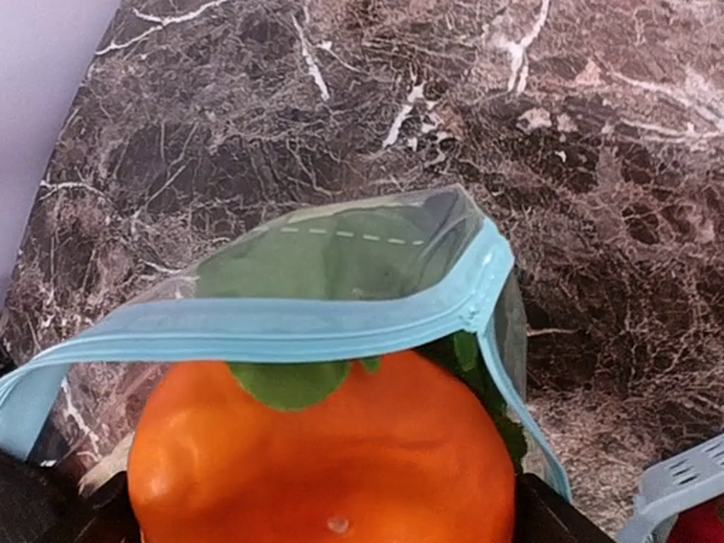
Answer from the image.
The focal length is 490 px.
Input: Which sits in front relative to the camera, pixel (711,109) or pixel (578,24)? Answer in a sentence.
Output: It's pixel (711,109).
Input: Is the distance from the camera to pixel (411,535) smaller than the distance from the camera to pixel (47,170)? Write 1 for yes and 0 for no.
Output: 1
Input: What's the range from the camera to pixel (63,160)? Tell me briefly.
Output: Approximately 0.437 m.
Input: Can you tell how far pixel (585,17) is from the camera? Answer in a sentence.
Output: It's 0.205 m away.
